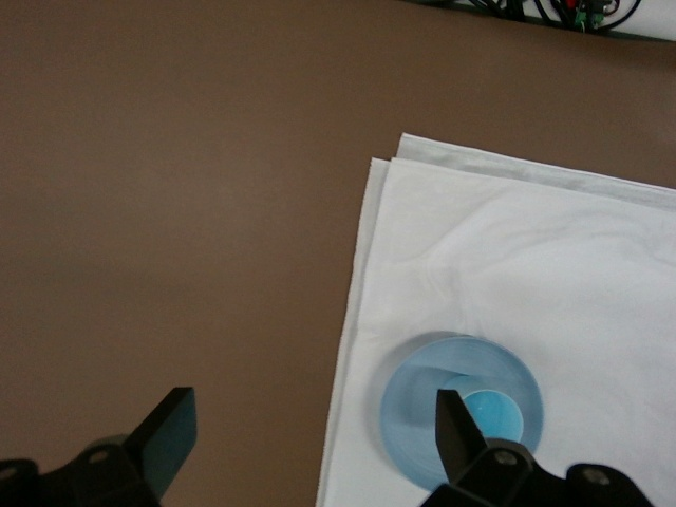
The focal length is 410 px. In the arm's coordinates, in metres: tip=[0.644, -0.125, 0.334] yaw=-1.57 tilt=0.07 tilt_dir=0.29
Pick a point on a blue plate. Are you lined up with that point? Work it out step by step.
Blue plate: at (439, 361)
Spot straight below the gripper: (339, 303)
Gap right in the image ≈ 0.119 m
Gap up in the image ≈ -0.071 m
Image right, in the arm's axes = (cos(yaw), sin(yaw)) = (cos(-1.57), sin(-1.57)) = (0.001, -1.000)
Image up, in the arm's axes = (-sin(yaw), cos(yaw)) = (1.000, 0.001)
Move = gap right * image right + gap up * image up = 0.119 * (0.001, -1.000) + (-0.071) * (1.000, 0.001) = (-0.071, -0.119) m
Goal = tip + move = (0.644, -0.125) + (-0.071, -0.119) = (0.573, -0.244) m
Length of the move = sqrt((-0.071)^2 + (-0.119)^2) = 0.139 m
Lined up (within 0.02 m)? 0.139 >= 0.02, so no
